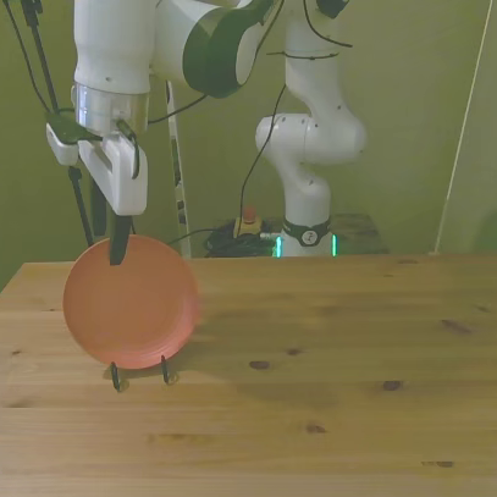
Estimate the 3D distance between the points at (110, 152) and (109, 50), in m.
0.104
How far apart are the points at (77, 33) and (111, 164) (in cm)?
13.7
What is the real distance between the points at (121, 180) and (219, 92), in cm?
16.5
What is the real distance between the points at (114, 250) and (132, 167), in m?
0.141
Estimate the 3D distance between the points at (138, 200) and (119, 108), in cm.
10.5
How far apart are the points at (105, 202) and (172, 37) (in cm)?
24.3
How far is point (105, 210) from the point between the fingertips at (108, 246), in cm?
5.4
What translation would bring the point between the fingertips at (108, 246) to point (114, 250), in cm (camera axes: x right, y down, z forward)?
2.2, 1.1, -5.1
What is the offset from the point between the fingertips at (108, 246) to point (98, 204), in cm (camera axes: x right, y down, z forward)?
-1.4, -6.0, 0.0
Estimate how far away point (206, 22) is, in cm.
53.1
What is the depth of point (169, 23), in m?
0.547
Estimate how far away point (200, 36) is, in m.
0.532
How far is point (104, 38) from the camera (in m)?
0.498
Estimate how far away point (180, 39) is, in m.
0.544
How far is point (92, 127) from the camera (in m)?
0.551
